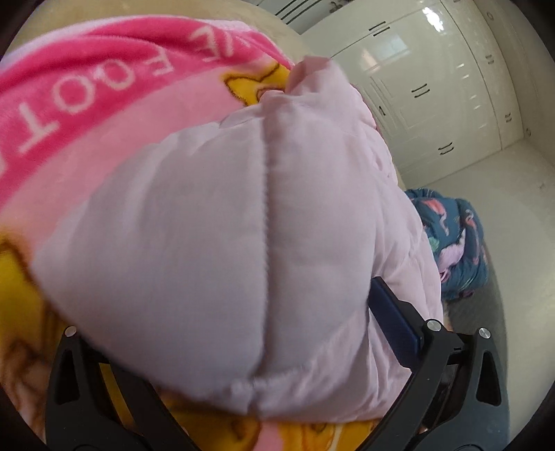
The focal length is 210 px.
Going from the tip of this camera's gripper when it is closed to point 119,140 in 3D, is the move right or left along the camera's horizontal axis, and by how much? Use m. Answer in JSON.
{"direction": "left", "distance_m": 0.101}

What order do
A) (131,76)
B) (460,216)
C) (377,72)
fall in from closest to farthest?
(131,76) → (460,216) → (377,72)

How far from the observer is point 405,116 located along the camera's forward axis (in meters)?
1.886

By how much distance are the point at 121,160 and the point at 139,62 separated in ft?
0.347

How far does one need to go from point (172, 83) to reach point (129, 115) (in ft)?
0.201

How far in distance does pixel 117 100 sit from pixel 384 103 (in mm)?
2506

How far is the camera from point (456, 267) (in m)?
0.810

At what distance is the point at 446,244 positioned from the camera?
2.555 ft

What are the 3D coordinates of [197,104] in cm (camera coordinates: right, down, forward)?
(-7.2, -10.5, 16.3)

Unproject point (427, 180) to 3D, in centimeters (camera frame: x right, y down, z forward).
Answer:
(201.5, -53.7, 232.4)

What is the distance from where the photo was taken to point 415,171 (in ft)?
7.557

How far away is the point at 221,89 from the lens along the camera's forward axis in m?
0.193

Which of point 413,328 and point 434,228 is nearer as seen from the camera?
point 413,328

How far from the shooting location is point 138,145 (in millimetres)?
114

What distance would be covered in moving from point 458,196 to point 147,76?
2.886m

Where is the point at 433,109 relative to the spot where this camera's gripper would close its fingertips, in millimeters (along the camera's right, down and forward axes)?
(1761, -1287, 1543)

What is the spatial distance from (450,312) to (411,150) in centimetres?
189.9

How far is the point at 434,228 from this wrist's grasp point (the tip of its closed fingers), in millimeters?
931

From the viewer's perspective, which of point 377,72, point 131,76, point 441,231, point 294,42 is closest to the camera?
point 131,76

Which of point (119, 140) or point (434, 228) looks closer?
point (119, 140)

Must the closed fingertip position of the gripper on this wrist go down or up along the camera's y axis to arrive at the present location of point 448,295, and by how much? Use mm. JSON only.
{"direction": "down", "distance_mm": 479}

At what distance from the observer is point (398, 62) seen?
147.8cm

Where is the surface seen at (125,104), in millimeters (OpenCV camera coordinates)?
(-110, -85, 109)

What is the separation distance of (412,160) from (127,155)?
2.869 metres

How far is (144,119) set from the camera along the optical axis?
0.393 feet

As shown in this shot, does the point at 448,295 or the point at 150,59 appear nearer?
the point at 150,59

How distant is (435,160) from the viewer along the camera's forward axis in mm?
2081
